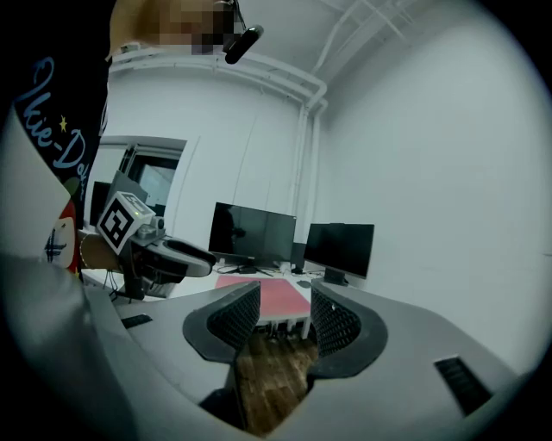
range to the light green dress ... not in this picture
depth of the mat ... 584 millimetres
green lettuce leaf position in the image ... no green lettuce leaf visible
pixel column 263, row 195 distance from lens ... 1218 millimetres
